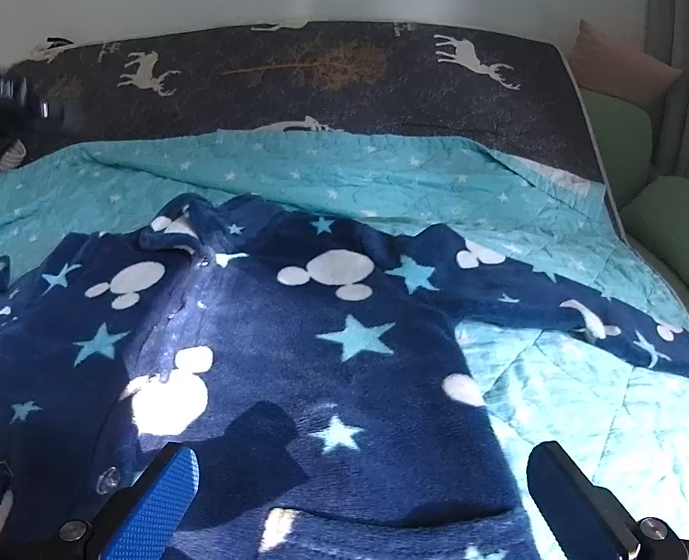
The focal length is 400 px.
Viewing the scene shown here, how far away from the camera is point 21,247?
0.620m

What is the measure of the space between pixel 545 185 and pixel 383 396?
2.418ft

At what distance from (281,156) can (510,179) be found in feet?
1.562

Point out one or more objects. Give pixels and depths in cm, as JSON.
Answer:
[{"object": "turquoise starred bed quilt", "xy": [640, 426], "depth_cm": 23.0}]

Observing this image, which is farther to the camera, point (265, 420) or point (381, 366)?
point (381, 366)

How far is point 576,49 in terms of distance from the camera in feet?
3.036

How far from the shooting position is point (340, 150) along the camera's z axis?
0.782 m

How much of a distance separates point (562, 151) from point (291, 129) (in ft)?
2.116

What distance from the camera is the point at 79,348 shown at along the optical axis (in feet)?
0.884

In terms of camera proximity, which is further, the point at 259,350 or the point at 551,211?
the point at 551,211

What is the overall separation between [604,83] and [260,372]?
1249 millimetres

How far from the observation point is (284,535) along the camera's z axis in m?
0.149

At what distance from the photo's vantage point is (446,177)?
2.541 feet

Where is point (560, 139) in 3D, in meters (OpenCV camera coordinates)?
(0.528, -0.365, 0.860)

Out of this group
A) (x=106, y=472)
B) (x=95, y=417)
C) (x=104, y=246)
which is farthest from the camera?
(x=104, y=246)

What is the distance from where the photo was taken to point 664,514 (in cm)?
16.0

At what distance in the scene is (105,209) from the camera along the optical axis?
700mm

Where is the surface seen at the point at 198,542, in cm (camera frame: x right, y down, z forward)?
(-6.7, 11.5, 14.3)
